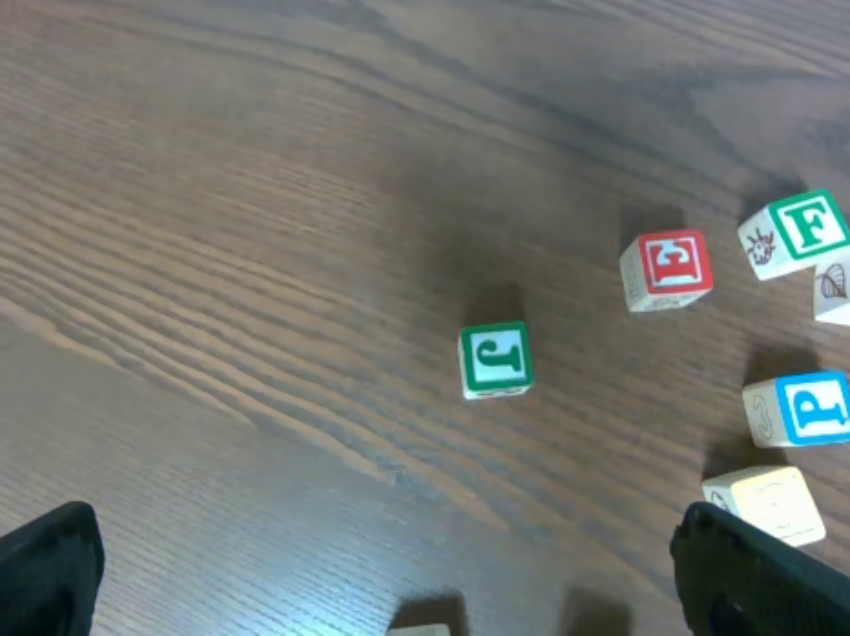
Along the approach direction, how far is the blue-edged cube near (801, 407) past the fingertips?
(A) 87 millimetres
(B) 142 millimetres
B
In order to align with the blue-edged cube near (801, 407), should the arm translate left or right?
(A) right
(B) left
A
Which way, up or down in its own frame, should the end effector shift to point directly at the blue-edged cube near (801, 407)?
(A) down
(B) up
A
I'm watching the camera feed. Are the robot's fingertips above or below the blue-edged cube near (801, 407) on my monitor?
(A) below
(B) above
A
